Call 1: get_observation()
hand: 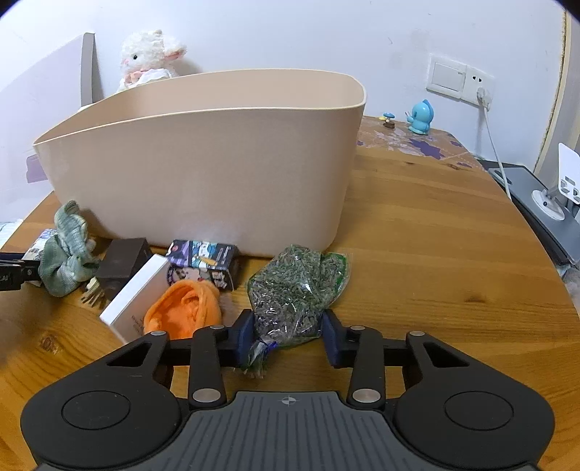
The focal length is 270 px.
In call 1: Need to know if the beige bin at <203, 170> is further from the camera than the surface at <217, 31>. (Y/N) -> N
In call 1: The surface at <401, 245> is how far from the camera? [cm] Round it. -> Roughly 23 cm
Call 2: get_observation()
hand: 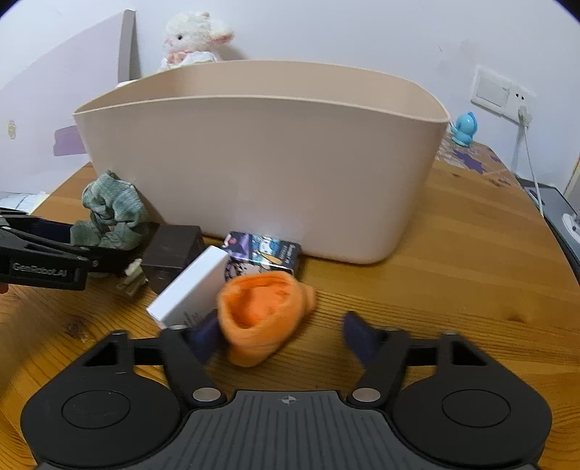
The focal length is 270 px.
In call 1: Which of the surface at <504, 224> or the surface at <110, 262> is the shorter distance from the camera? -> The surface at <110, 262>
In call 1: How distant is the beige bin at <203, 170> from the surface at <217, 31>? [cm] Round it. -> Roughly 52 cm
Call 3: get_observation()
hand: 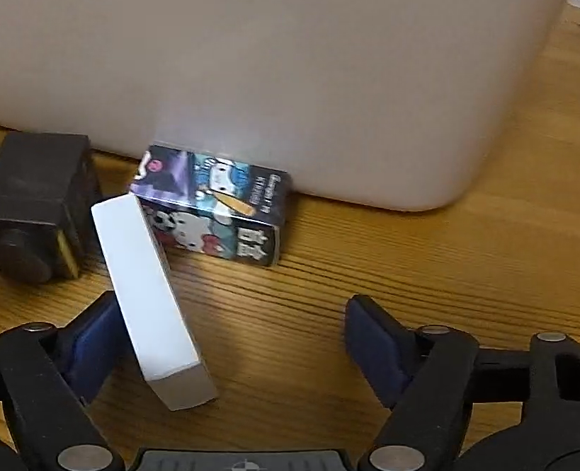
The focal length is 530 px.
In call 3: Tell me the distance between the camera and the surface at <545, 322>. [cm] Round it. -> Roughly 18 cm
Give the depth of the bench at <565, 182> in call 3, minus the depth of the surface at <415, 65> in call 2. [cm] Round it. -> -18 cm
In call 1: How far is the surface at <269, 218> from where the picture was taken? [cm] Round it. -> Roughly 17 cm
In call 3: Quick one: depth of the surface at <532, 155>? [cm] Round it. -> Roughly 24 cm
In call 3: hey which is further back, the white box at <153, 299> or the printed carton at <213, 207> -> The printed carton
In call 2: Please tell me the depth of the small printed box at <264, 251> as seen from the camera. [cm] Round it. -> Roughly 18 cm
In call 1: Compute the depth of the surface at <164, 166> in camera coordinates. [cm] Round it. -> Roughly 15 cm
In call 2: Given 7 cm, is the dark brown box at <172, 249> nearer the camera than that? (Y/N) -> N
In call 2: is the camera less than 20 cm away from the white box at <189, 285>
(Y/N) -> Y
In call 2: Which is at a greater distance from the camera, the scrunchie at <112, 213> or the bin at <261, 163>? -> The scrunchie
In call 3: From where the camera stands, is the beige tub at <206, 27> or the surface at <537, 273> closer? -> The beige tub at <206, 27>
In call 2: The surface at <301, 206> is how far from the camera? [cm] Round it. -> Roughly 16 cm
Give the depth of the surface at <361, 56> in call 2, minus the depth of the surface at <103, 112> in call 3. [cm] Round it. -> 26 cm
